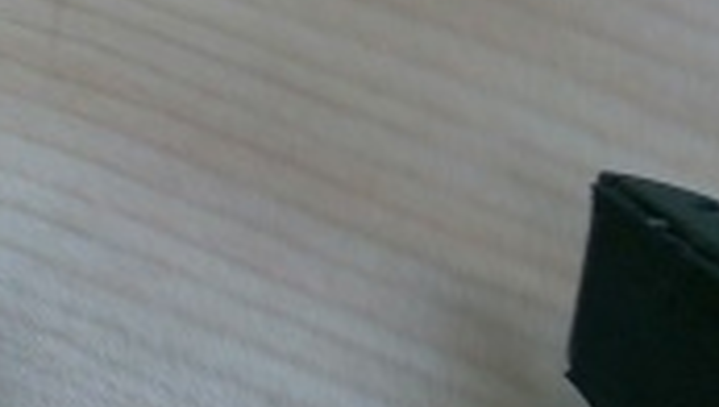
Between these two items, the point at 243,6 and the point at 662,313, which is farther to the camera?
the point at 243,6

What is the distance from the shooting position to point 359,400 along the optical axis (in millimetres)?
110

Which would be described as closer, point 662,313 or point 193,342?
point 662,313

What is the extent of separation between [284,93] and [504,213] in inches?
1.31

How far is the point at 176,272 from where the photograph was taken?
0.363 ft

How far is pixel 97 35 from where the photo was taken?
123 millimetres

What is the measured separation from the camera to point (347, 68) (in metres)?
0.130

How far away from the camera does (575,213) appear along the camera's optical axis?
0.128 m

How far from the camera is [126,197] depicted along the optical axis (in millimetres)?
113

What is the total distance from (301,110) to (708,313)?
0.200ft

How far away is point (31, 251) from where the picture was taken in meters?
0.107

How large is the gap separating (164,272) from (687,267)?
58mm

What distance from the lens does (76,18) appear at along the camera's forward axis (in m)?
0.123

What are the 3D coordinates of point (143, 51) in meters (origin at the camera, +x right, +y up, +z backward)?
(-0.030, 0.021, -0.124)

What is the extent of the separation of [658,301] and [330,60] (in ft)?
0.196

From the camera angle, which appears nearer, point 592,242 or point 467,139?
point 592,242

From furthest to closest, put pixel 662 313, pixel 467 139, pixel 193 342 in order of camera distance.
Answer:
pixel 467 139 → pixel 193 342 → pixel 662 313

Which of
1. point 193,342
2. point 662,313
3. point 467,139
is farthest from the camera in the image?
point 467,139

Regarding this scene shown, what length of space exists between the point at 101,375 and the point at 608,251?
0.056 metres

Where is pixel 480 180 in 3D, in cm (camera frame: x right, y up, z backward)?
(1.5, 0.3, -12.7)

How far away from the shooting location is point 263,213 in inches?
4.60

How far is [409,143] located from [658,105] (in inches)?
1.47

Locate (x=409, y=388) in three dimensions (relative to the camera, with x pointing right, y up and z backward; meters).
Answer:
(0.005, -0.022, -0.112)
